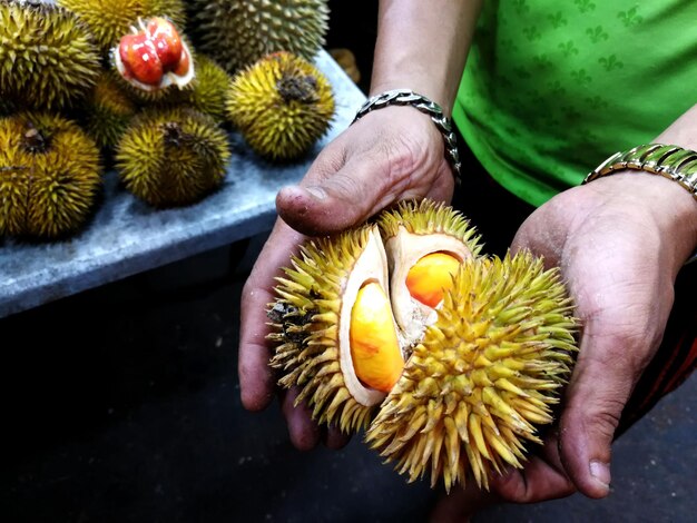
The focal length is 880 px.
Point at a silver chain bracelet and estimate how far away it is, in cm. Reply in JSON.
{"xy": [423, 108], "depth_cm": 55.5}
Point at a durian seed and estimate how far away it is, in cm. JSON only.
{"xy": [374, 339], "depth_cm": 44.3}
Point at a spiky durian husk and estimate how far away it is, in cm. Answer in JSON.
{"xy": [480, 373], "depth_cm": 41.4}
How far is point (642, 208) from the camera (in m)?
0.457
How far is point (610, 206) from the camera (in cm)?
46.5
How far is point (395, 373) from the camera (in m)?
0.446
